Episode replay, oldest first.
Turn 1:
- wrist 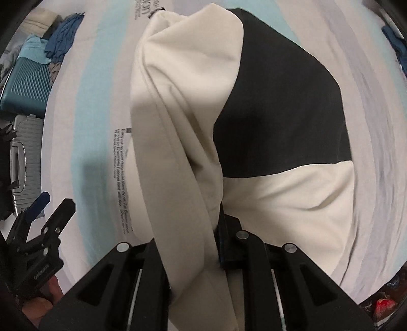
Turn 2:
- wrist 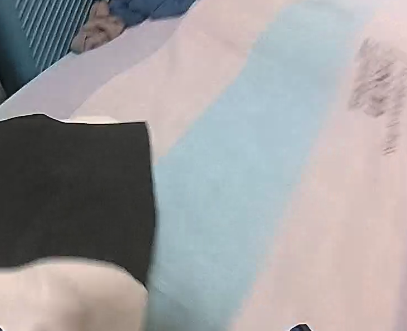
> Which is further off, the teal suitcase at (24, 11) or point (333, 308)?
The teal suitcase at (24, 11).
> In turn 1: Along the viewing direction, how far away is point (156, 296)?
4.0 centimetres.
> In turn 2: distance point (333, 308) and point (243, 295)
8.7 centimetres.
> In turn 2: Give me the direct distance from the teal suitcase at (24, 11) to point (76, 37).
11.9 centimetres.
